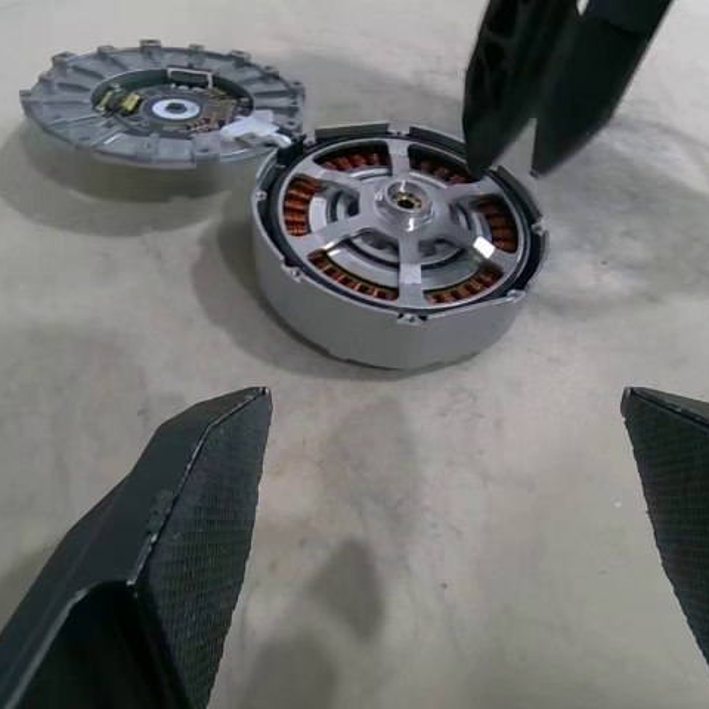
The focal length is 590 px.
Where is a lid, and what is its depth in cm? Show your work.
Location: (163, 104)
Edge pixels: (24, 90), (300, 119)
Size in the image = √((300 − 24)² + (119 − 90)²) = 278 px
Real size ≈ 9.3 cm
Distance = focal length × real size / size in the image = 590 × 9.3 / 278 = 19.7 cm
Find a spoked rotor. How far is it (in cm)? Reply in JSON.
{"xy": [401, 225], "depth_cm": 18.3}
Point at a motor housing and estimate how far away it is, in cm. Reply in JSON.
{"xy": [395, 259], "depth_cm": 17.7}
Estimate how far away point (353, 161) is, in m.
0.204
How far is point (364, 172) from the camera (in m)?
0.201
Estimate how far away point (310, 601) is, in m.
0.136
